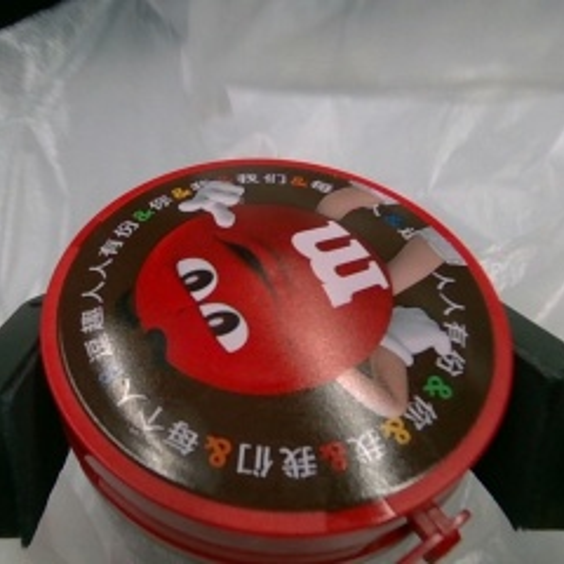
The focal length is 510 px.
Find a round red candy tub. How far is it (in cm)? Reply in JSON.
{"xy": [278, 353], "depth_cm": 6.8}
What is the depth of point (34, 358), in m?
0.076
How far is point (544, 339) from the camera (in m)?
0.078
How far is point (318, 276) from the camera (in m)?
0.076
